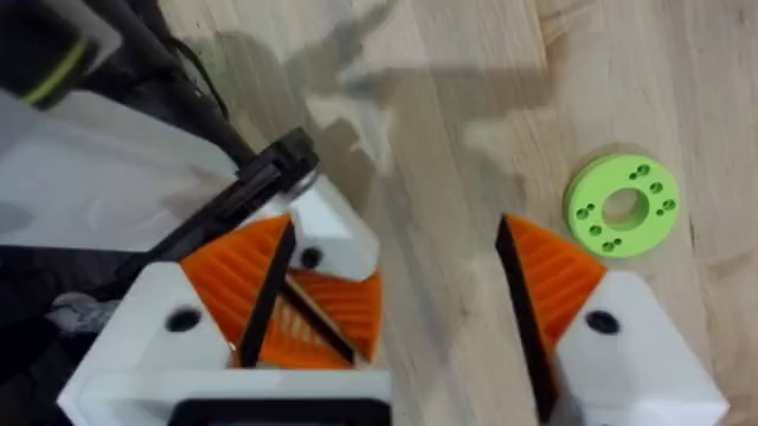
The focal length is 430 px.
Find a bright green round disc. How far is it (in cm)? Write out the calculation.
Position in the image: (622, 237)
Edge pixels: (565, 205), (679, 205)
Size in pixels = 679 - 565 = 114 px
True size ≈ 9.1 cm
Distance = focal length * true size / size in pixels = 430 * 9.1 / 114 = 34.3 cm
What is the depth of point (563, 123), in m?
0.364
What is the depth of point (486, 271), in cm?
40.1
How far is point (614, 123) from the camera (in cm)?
36.2
